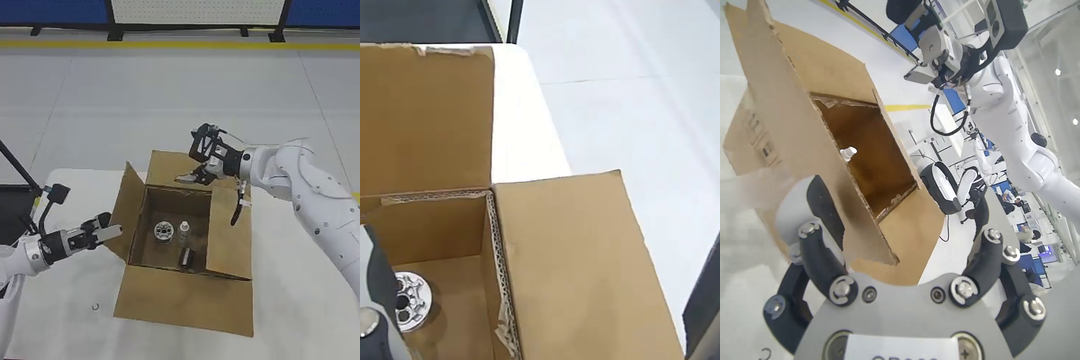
I'm trying to tell which is farther from the camera, the surface at (364,191) or the surface at (628,47).

The surface at (628,47) is deeper.

Now find how far the surface at (442,188) is from the surface at (614,122). Use meters.

1.17 meters or so.

Identify whichever of the surface at (379,284) and the surface at (614,122) lies farther from the camera.

The surface at (614,122) is more distant.

Is the surface at (538,58) nearer to the camera than the surface at (442,188), or the other way round?

Looks like the surface at (442,188).

The surface at (628,47) and the surface at (364,191): distance, in meters?

My estimate is 1.61 meters.

